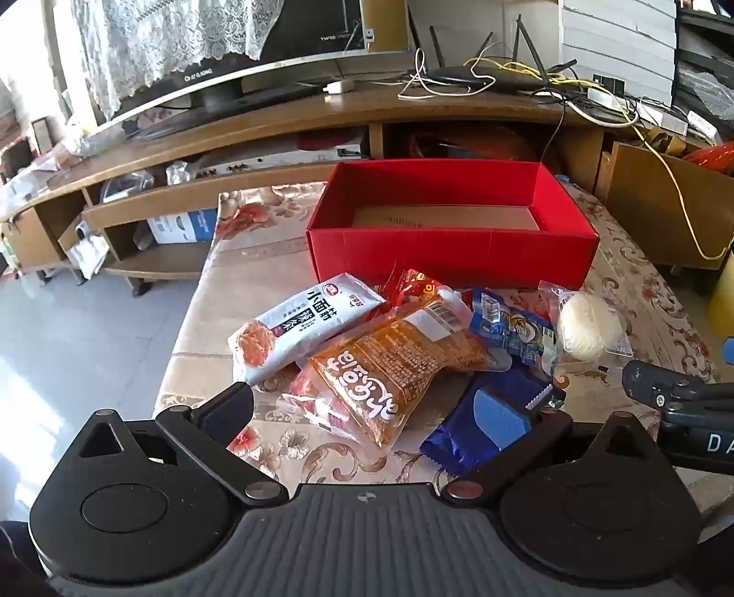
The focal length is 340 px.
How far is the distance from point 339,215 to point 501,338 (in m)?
0.244

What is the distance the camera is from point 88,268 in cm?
72.3

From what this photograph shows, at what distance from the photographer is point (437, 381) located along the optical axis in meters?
0.258

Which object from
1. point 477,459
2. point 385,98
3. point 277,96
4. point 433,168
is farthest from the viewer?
point 277,96

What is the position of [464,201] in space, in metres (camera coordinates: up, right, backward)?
(0.149, 0.136, -0.446)

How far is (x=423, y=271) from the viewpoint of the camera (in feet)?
1.060

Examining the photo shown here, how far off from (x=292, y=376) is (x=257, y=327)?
5.2 cm

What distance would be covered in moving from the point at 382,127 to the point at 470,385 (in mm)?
414

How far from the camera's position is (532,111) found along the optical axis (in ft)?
1.373

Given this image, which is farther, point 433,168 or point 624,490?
point 433,168

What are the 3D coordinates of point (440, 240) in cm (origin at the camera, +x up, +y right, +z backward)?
(6.1, 6.6, -29.7)

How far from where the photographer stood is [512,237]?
0.284m

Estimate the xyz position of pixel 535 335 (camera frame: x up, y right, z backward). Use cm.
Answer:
(-2.2, 14.1, -26.3)

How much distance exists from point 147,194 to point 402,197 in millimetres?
494

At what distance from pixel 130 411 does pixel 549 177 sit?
84.6cm

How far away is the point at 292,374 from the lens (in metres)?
0.277

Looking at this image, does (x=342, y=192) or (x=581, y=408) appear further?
(x=342, y=192)

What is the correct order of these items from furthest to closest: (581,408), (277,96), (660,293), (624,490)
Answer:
(277,96) > (660,293) > (581,408) > (624,490)

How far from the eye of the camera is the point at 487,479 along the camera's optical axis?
2.49 inches

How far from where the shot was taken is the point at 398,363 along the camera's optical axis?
0.721 feet

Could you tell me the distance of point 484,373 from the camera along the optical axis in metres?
0.238

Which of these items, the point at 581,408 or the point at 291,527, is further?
the point at 581,408

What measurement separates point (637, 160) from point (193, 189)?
771 millimetres
